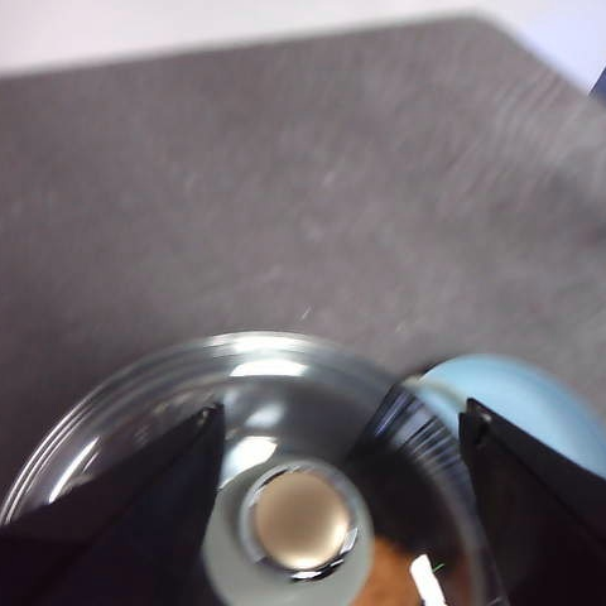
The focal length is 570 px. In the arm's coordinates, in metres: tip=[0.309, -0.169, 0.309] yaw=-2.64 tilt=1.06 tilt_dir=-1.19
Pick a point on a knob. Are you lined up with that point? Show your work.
Knob: pixel (298, 523)
Spot straight below the gripper: (285, 556)
Gap right in the image: about 0.004 m
Gap up in the image: about 0.012 m
Image right, in the arm's axes = (cos(yaw), sin(yaw)) = (cos(-2.64), sin(-2.64)) = (-0.877, -0.481)
Image up, in the arm's axes = (-sin(yaw), cos(yaw)) = (0.481, -0.877)
Move = gap right * image right + gap up * image up = 0.004 * (-0.877, -0.481) + 0.012 * (0.481, -0.877) = (0.002, -0.012) m
Goal = tip + move = (0.309, -0.169) + (0.002, -0.012) = (0.311, -0.181) m
Length of the move = sqrt(0.002^2 + (-0.012)^2) = 0.012 m
Lined up (within 0.02 m)? 0.012 < 0.02, so yes
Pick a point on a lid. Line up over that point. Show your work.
Lid: pixel (235, 393)
Spot straight below the gripper: (285, 556)
Gap right in the image: about -0.027 m
Gap up in the image: about 0.119 m
Image right, in the arm's axes = (cos(yaw), sin(yaw)) = (cos(-2.64), sin(-2.64)) = (-0.877, -0.481)
Image up, in the arm's axes = (-sin(yaw), cos(yaw)) = (0.481, -0.877)
Move = gap right * image right + gap up * image up = -0.027 * (-0.877, -0.481) + 0.119 * (0.481, -0.877) = (0.081, -0.091) m
Goal = tip + move = (0.309, -0.169) + (0.081, -0.091) = (0.390, -0.260) m
Length of the move = sqrt(0.081^2 + (-0.091)^2) = 0.122 m
Lined up to begin with (within 0.02 m)? 0.122 >= 0.02, so no
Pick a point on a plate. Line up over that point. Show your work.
Plate: pixel (524, 409)
Spot straight below the gripper: (285, 556)
Gap right in the image: about 0.228 m
Gap up in the image: about 0.189 m
Image right, in the arm's axes = (cos(yaw), sin(yaw)) = (cos(-2.64), sin(-2.64)) = (-0.877, -0.481)
Image up, in the arm's axes = (-sin(yaw), cos(yaw)) = (0.481, -0.877)
Move = gap right * image right + gap up * image up = 0.228 * (-0.877, -0.481) + 0.189 * (0.481, -0.877) = (-0.109, -0.275) m
Goal = tip + move = (0.309, -0.169) + (-0.109, -0.275) = (0.200, -0.444) m
Length of the move = sqrt((-0.109)^2 + (-0.275)^2) = 0.296 m
Lined up to begin with (within 0.02 m)? 0.296 >= 0.02, so no
